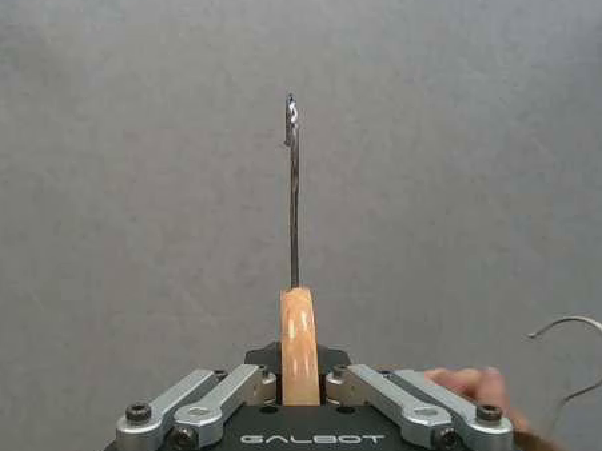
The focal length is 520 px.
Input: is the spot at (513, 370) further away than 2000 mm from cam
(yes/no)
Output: No.
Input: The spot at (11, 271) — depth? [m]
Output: 1.043 m.
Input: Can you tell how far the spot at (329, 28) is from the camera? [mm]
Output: 1184 mm.
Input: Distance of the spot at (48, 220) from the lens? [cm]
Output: 106.3 cm.
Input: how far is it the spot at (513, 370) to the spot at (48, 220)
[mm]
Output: 1048 mm.
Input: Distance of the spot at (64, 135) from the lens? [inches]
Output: 42.7 in.
